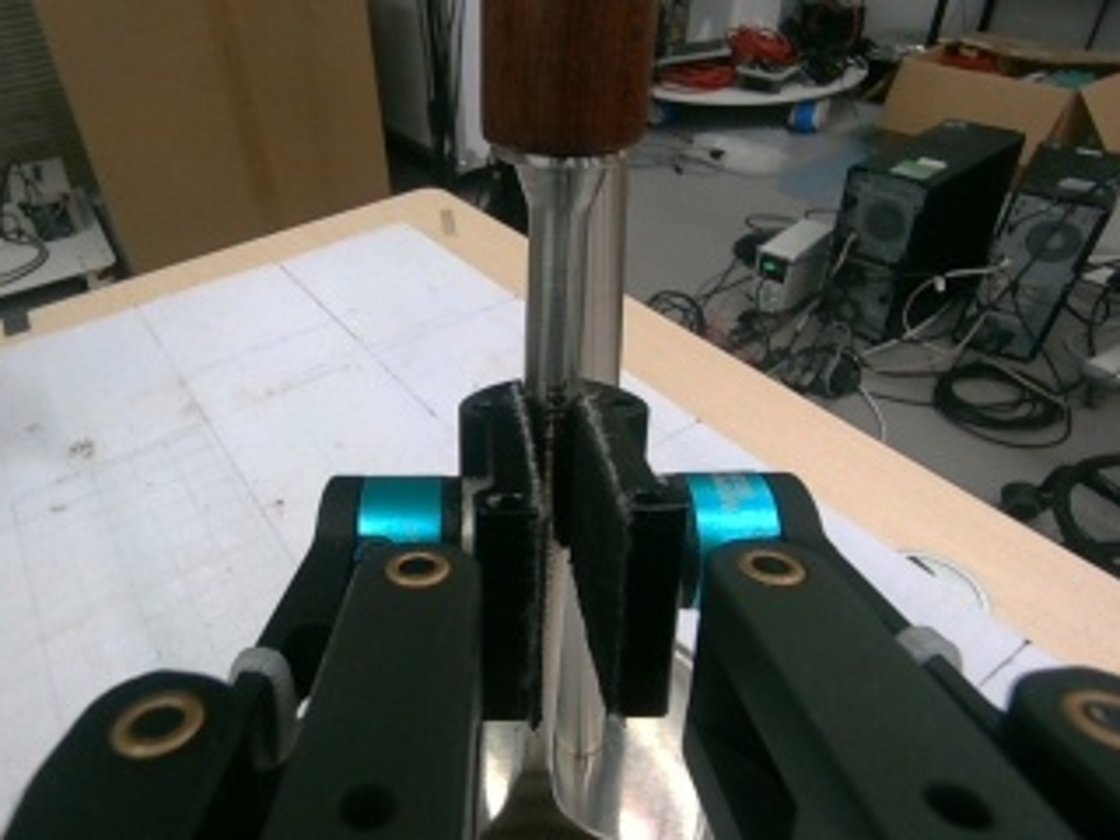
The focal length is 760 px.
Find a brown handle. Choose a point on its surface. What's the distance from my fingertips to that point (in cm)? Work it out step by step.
Where the fingertips would meet: pixel (528, 463), depth ≈ 11.2 cm
Brown handle: pixel (568, 47), depth ≈ 8.6 cm
Forward = object depth - fingertip depth = 8.6 - 11.2 = -2.6 cm
Right of the fingertips ≈ 0.2 cm
Down from the fingertips ≈ -4.9 cm
Straight-line distance = √(forward² + right² + down²) = √((-2.6)² + 0.2² + (-4.9)²) = 5.6 cm
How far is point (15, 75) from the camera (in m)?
2.212
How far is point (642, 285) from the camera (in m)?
1.939
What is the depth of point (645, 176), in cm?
248.7
